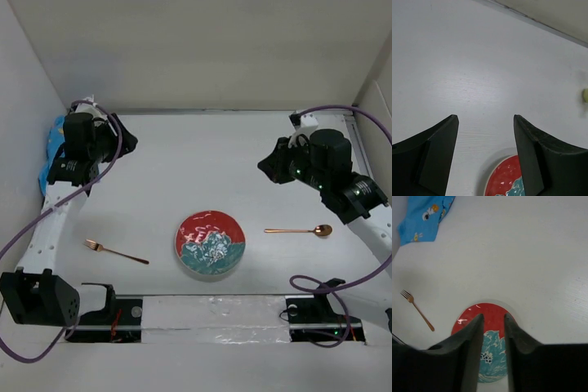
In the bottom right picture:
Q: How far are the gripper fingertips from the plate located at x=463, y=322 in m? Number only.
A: 0.349
